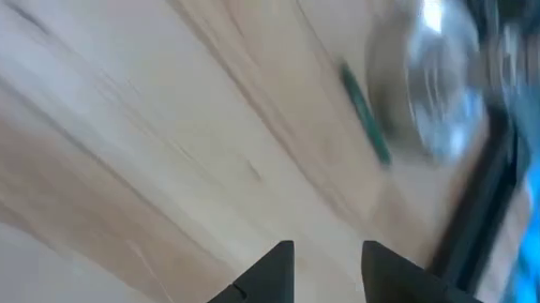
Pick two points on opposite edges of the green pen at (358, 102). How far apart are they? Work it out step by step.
True span ≈ 8.8 cm
Endpoints: (340, 63), (388, 164)
Apparent span = √((388 − 340)² + (164 − 63)²) = 112 px
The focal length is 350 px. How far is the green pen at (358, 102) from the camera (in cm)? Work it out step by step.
Depth = focal length × true span ÷ apparent span = 350 × 8.8 ÷ 112 = 27.5 cm
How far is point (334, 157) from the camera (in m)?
0.245
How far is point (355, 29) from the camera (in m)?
0.253
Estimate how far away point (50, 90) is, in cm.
13.9
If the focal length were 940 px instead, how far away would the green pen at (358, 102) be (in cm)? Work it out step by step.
Depth = focal length × true span ÷ apparent span = 940 × 8.8 ÷ 112 = 73.9 cm
